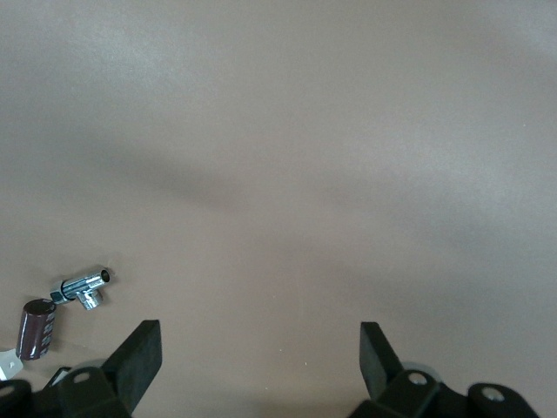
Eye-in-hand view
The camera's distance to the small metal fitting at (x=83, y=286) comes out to thirty-five centimetres.
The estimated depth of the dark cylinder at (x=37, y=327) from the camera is thirty-six centimetres.
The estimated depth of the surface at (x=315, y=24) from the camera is thirty-one centimetres.
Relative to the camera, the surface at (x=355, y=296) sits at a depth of thirty-eight centimetres.
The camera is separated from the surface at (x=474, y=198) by thirty-five centimetres.
